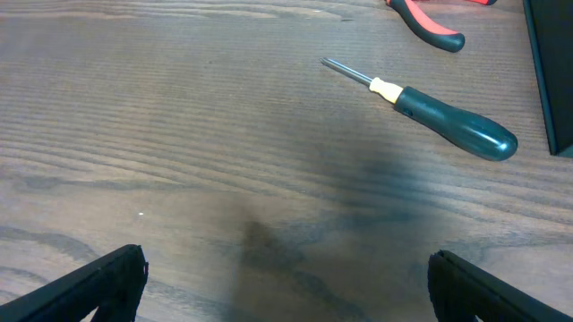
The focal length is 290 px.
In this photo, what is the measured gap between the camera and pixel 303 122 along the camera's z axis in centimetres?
21.8

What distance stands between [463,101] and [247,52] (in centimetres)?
18.0

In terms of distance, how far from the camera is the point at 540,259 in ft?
0.510

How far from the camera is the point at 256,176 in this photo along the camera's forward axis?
20.2 centimetres

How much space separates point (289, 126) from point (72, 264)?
0.570 ft

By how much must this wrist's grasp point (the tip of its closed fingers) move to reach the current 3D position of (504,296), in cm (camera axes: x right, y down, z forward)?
(4.9, -0.4, -3.1)

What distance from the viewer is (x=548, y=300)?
147mm

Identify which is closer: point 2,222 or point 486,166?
point 486,166

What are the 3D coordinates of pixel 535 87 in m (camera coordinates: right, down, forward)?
(0.176, -0.053, 0.205)

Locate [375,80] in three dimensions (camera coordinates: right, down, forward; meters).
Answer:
(0.065, -0.061, 0.216)

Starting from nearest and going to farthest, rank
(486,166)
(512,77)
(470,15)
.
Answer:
1. (486,166)
2. (512,77)
3. (470,15)

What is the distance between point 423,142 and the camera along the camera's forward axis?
19.7 cm

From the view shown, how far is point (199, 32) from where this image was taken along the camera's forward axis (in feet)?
0.931

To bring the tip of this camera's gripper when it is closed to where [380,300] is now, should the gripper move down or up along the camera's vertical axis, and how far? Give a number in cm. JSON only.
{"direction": "down", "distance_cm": 4.2}

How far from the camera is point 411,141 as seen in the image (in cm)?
19.9

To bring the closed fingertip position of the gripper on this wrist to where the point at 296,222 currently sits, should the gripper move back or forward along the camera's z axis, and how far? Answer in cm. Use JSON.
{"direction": "forward", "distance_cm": 8.8}

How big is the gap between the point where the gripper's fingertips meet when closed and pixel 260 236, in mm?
90

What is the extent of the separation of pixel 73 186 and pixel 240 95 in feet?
0.476

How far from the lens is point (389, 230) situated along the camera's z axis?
0.173 m

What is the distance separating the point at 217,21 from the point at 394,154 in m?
0.217

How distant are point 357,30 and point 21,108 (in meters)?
0.316

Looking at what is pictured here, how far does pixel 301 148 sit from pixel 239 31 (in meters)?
0.145

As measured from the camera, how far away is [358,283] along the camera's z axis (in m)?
0.162

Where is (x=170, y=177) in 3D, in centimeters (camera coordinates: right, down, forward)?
(-8.6, 1.1, 21.1)

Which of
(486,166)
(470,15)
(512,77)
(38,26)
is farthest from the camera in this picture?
(38,26)

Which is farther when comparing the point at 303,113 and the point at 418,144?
the point at 303,113

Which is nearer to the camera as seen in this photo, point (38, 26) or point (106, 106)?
point (106, 106)
